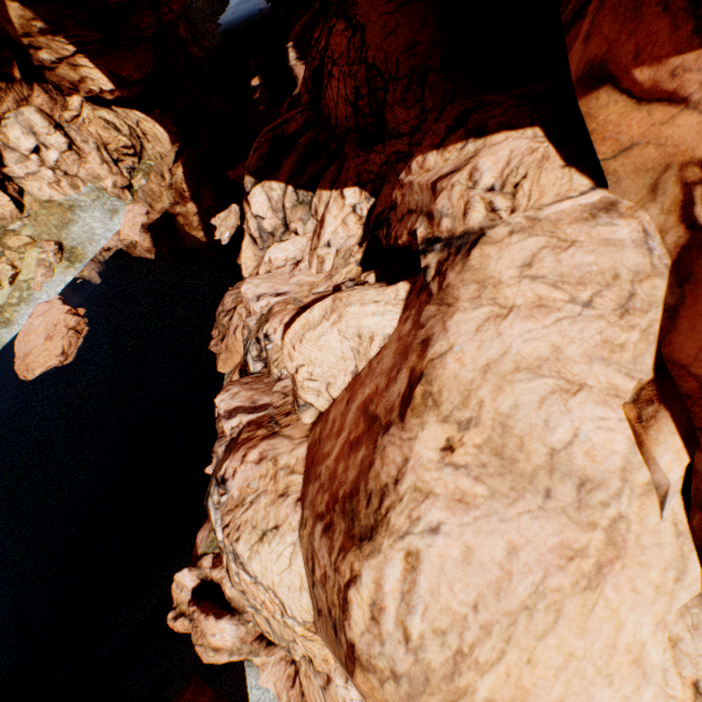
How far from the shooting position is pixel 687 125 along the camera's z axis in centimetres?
432

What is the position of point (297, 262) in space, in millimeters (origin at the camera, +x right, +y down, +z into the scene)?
(-1945, -3229, 12836)

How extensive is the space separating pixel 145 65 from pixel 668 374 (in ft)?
111

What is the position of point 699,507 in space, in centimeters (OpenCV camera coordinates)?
(347, 156, 350)

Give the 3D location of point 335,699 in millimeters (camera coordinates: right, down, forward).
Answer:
(-267, 5837, 5883)

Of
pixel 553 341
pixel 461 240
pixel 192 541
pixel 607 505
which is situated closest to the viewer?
pixel 607 505

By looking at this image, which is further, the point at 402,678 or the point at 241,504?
the point at 241,504

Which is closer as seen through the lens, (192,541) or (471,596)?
(471,596)

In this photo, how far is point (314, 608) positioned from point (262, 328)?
23.3 ft

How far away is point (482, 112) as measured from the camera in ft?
21.9

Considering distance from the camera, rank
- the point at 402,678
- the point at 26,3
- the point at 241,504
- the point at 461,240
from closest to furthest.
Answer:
the point at 402,678 < the point at 461,240 < the point at 241,504 < the point at 26,3

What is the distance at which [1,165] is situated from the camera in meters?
22.5

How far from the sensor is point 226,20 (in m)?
43.8

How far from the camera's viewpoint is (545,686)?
3387mm

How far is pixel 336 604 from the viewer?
4172 millimetres

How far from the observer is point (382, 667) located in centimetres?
354

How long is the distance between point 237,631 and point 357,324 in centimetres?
1001

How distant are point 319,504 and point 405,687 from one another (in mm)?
2328

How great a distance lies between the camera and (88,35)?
22109 mm

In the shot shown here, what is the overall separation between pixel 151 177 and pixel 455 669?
108ft

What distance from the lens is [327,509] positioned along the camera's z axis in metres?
5.00

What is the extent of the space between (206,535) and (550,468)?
12039 millimetres
